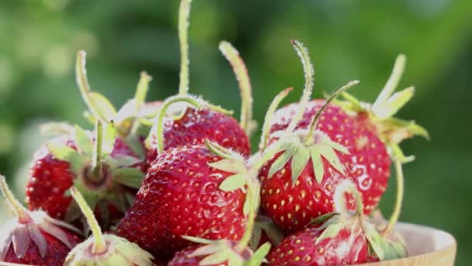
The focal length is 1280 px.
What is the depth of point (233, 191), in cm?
34.0
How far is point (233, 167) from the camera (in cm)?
34.0
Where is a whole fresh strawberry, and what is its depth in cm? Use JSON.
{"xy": [303, 166], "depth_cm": 35.0}
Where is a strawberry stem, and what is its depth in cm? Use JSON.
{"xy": [242, 84], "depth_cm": 39.8}
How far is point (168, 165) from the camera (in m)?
0.348
